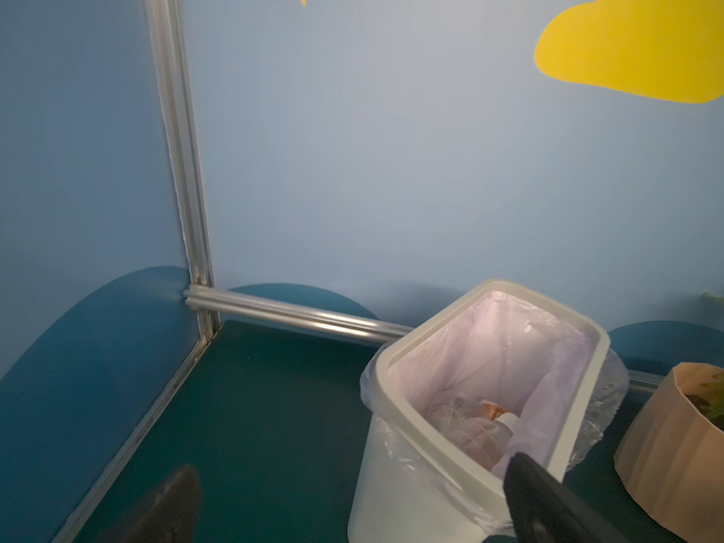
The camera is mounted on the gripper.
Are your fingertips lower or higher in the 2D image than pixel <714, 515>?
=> In the 2D image, the fingertips appear higher than pixel <714, 515>.
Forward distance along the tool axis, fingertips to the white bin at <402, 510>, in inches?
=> I'd say 3.5 in.
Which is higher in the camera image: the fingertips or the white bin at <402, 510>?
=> In the camera image, the fingertips appear higher than the white bin at <402, 510>.
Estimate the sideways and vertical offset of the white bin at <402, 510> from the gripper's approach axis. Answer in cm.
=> It's 4.8 cm to the right and 17.7 cm down in the gripper's frame.
